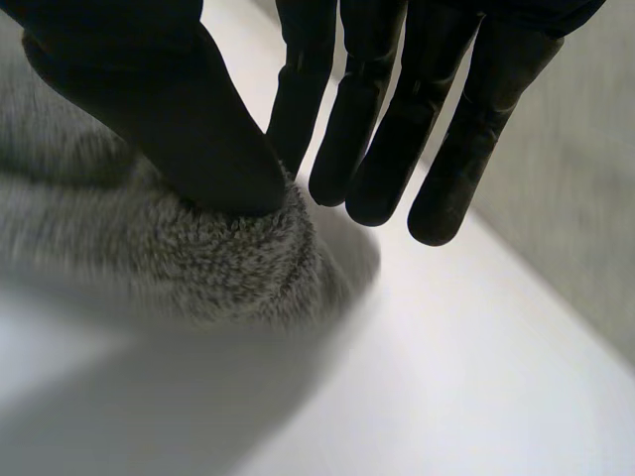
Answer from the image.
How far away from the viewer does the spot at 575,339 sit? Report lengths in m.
0.527 m
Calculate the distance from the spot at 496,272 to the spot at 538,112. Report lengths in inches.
9.5 in
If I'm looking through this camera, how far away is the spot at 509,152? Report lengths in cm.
58.8 cm
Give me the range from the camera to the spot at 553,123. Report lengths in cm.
55.2 cm
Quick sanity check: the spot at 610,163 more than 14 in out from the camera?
Yep
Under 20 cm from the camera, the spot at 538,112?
Nope
